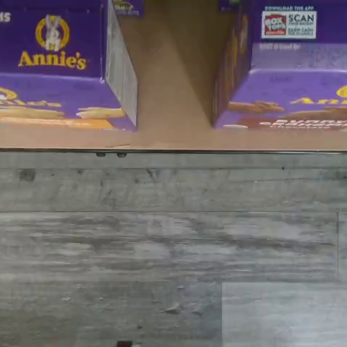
measured distance the point at column 221, row 248 to the honey carton at column 21, row 61 (centimeters): 32.1
farther from camera (the point at column 12, row 20 vs the point at column 128, row 251): point at column 128, row 251
the honey carton at column 21, row 61 distance from lens (centimeters): 20.5
farther one between the point at column 166, row 205 and the point at column 278, row 21: point at column 166, row 205
